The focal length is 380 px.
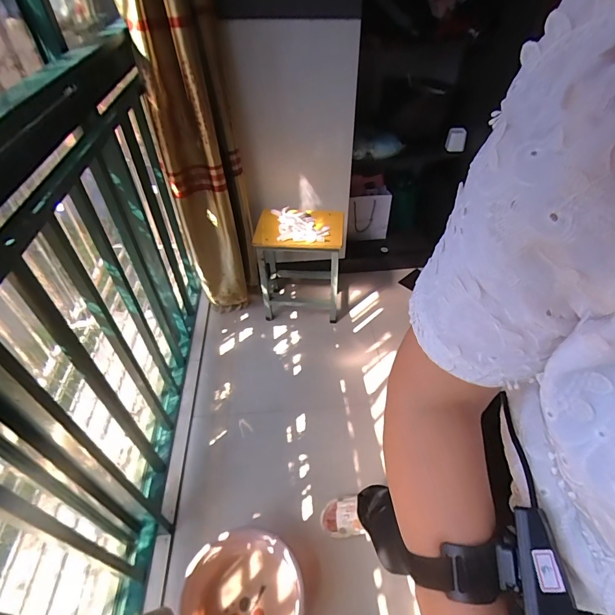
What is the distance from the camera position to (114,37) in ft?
3.136

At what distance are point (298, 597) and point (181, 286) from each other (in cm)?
113.1

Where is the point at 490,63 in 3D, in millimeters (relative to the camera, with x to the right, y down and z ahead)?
(715, -950, 1466)

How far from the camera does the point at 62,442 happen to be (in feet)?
2.138

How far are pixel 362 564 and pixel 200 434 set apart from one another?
679 millimetres

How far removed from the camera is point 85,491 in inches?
31.04

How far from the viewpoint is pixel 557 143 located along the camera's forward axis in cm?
14.7

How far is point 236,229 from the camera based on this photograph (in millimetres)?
1497

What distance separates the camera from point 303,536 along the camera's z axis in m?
1.052

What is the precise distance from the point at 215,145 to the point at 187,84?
0.184m

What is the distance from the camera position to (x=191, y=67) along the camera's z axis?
1.036 m

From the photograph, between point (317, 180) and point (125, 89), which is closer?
point (125, 89)

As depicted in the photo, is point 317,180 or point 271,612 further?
point 317,180

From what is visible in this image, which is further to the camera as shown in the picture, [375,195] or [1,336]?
[375,195]

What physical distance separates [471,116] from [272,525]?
170.5cm

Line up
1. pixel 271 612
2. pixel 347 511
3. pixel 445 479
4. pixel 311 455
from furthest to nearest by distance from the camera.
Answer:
1. pixel 311 455
2. pixel 347 511
3. pixel 271 612
4. pixel 445 479

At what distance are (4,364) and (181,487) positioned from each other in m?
0.883

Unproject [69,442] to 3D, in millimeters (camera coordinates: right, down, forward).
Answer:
(-415, 235, 656)

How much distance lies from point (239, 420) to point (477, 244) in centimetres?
132.7

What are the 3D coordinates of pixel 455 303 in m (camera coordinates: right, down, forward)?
(0.091, -0.003, 0.231)

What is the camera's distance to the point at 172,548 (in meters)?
1.099

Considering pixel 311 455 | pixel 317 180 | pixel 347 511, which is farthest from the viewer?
pixel 317 180

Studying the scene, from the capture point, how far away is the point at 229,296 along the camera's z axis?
5.322 feet
